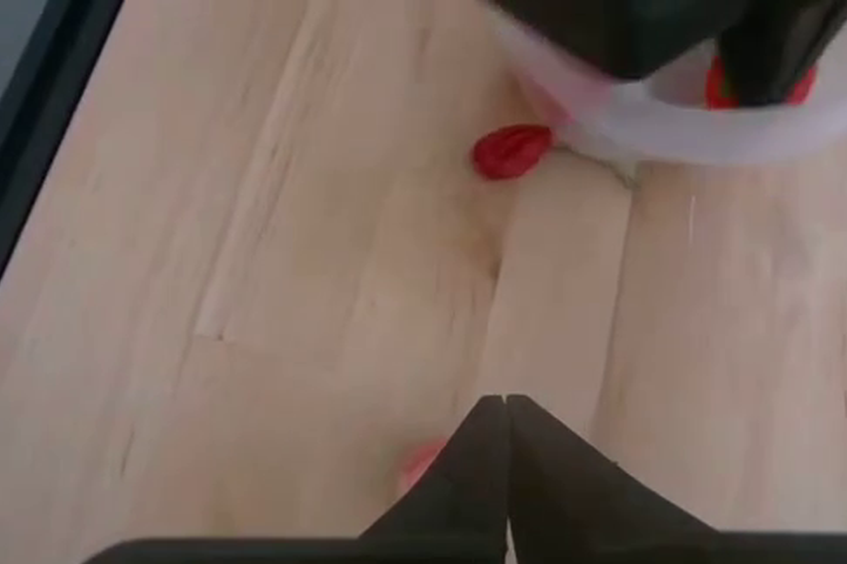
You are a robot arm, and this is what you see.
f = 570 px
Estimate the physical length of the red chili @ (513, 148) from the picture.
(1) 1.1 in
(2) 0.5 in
(1) 1.1 in
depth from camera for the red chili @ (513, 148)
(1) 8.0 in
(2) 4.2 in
(1) 8.0 in
